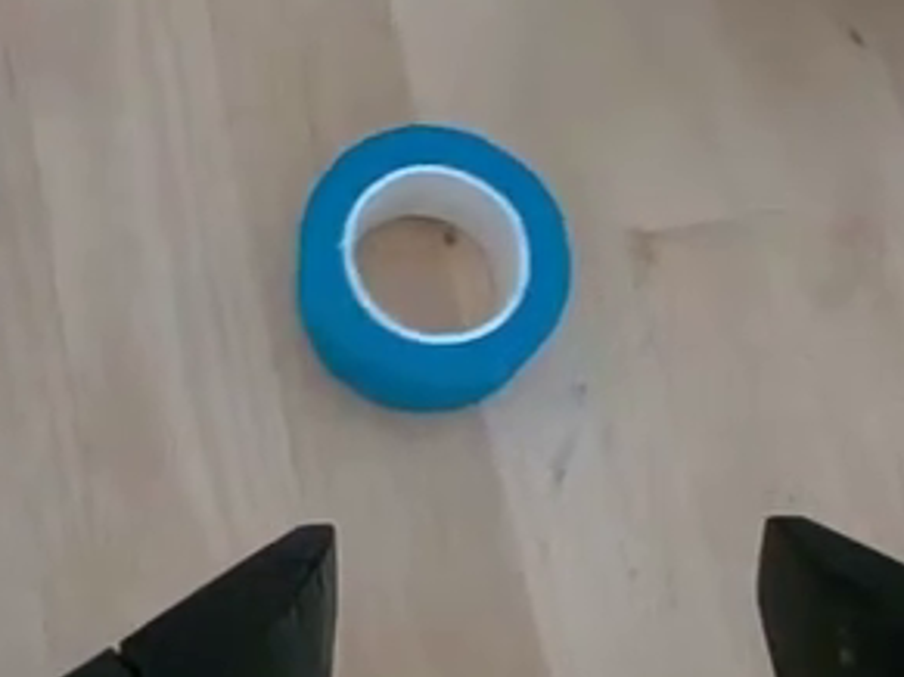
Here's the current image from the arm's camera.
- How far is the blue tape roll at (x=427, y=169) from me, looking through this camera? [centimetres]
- 23.0 centimetres
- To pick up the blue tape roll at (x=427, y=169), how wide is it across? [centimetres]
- 6.1 centimetres
